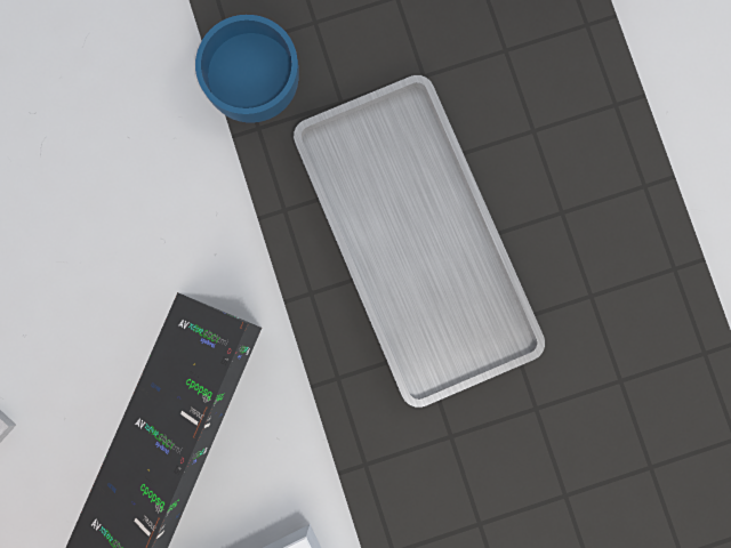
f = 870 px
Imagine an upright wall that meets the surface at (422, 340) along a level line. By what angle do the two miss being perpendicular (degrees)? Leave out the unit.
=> 0
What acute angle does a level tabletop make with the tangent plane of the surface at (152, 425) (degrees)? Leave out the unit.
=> 49
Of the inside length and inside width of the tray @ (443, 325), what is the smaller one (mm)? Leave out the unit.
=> 69
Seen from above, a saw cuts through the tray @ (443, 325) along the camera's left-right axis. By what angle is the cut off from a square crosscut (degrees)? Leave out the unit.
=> 23
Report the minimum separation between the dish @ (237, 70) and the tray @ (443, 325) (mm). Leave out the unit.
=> 13
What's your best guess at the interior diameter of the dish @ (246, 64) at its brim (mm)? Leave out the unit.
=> 46
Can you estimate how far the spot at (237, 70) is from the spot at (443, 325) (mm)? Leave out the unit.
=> 173
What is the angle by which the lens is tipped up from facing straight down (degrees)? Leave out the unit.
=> 5
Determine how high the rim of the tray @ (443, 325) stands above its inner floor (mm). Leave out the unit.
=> 8
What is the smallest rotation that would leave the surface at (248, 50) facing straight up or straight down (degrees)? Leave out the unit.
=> 0
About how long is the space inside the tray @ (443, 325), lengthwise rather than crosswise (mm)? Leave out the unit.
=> 150
